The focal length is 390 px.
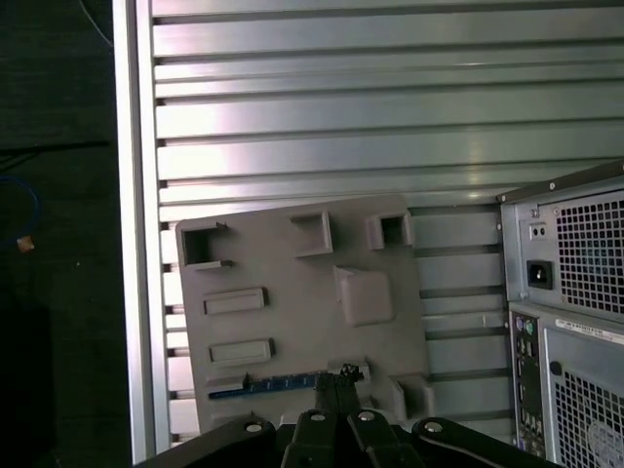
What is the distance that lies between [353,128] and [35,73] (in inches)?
52.12

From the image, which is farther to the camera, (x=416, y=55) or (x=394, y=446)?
(x=416, y=55)

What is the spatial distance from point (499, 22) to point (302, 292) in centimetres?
32.6

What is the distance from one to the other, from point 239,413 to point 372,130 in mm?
294

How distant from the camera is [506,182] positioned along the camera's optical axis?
372mm

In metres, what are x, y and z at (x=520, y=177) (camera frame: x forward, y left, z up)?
(0.372, -0.203, 0.060)

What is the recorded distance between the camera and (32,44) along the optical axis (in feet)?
4.02

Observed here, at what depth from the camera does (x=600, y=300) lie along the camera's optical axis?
263 mm

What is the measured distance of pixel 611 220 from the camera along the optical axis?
25.0 cm

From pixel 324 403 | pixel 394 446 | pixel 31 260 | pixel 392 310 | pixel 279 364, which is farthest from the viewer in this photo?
pixel 31 260

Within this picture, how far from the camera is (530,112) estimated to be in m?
0.37

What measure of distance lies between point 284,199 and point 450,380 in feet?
0.77

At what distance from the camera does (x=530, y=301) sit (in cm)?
34.5

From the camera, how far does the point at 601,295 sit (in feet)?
0.87

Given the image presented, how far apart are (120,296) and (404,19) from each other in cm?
112.4

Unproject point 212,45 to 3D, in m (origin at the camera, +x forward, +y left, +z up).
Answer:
(0.371, 0.095, 0.188)

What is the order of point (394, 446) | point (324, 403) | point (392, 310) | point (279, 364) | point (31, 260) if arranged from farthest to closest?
1. point (31, 260)
2. point (279, 364)
3. point (392, 310)
4. point (324, 403)
5. point (394, 446)

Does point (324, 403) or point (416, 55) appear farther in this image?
point (416, 55)

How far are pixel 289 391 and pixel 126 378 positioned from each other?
1.02 metres

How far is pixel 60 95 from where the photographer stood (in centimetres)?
121.8

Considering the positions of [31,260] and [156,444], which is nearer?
[156,444]

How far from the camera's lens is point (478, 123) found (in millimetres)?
373

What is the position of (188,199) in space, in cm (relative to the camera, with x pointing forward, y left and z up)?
(36.7, 11.6, 3.8)
